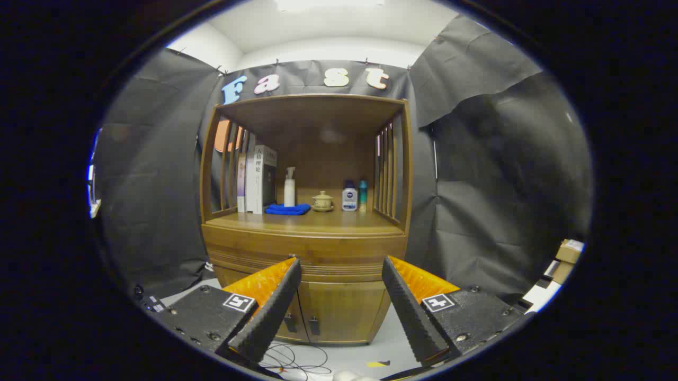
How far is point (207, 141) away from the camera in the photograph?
0.325m

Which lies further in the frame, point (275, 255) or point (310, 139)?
point (310, 139)

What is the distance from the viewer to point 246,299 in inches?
2.49

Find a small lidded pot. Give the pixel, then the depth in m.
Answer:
[321, 200], 0.644 m

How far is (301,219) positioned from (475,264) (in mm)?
796

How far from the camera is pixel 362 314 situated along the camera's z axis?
0.384 m

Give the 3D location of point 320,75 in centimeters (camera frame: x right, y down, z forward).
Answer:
(-17.5, -99.7, 95.2)

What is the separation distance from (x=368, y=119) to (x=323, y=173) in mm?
321

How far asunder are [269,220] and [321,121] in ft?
1.352

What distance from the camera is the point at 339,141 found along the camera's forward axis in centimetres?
70.6

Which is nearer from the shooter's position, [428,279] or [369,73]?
[428,279]

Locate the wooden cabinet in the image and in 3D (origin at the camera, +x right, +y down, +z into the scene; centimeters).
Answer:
(339, 312), at (-1.2, 40.1, 37.9)

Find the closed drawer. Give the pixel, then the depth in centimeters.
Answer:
(304,254), 36.3 centimeters

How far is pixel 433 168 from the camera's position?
95.2 centimetres

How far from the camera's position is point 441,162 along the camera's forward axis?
2.981ft

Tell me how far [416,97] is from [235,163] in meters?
1.194

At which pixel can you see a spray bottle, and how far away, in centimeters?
(290, 186), 66.6 centimeters

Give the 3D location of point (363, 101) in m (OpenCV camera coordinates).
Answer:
(0.049, -0.268, 0.371)

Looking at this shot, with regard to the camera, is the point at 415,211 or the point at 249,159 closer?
the point at 249,159

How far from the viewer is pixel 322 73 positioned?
950mm

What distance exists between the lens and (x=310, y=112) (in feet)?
1.487

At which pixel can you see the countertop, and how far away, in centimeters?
(302, 223), 45.8 centimeters
